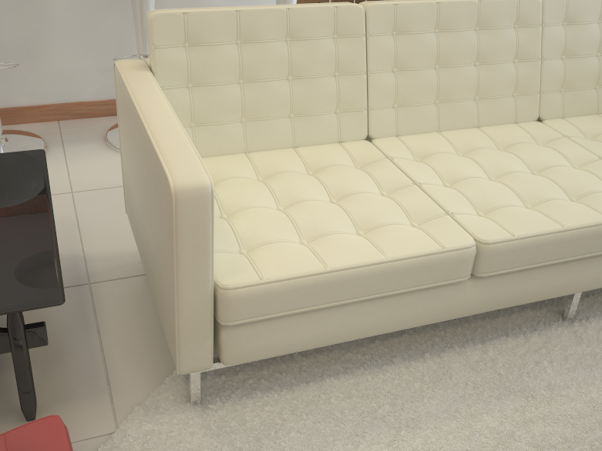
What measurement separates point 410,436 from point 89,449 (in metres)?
0.86

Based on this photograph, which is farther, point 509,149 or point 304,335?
point 509,149

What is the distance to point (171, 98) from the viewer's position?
2246 millimetres

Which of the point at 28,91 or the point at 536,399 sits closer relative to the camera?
the point at 536,399

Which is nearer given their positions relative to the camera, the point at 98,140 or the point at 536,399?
the point at 536,399

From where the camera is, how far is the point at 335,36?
7.94 ft

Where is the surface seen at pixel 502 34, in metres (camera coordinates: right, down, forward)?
(0.79, -0.75, 2.66)

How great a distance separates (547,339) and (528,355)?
12 centimetres

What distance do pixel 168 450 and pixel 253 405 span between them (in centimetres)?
27

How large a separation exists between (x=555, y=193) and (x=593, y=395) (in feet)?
2.10

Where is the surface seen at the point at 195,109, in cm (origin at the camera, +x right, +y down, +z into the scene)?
(-36, -39, 229)

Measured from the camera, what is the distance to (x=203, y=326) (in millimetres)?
1788

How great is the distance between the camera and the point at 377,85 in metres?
2.52

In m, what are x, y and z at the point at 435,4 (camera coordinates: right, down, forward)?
(0.50, -0.83, 2.52)

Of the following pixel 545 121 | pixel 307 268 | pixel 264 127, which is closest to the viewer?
pixel 307 268

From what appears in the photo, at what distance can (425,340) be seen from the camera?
7.50ft

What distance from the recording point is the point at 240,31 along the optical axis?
2.28m

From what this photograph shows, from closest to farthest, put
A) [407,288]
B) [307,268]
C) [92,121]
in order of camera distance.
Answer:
[307,268]
[407,288]
[92,121]

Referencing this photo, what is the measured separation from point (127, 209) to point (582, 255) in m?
1.54

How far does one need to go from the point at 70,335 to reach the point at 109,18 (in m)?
1.93

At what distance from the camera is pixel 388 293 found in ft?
6.40

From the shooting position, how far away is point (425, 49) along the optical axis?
2.55 metres

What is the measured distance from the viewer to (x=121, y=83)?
2177mm
